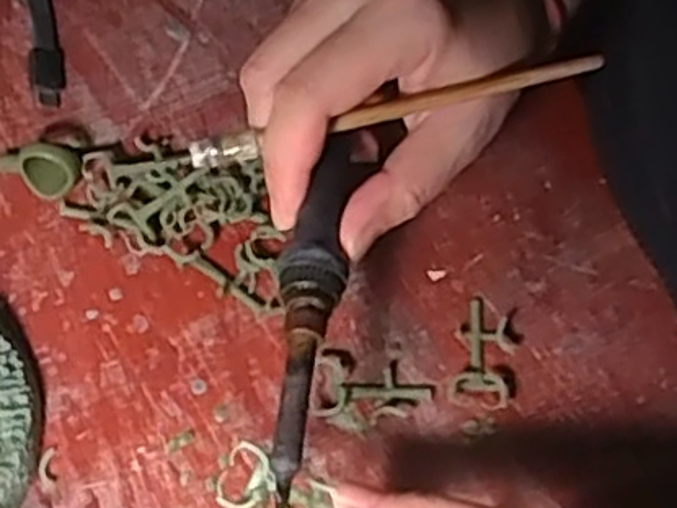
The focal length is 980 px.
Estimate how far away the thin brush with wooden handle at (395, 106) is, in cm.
32.8
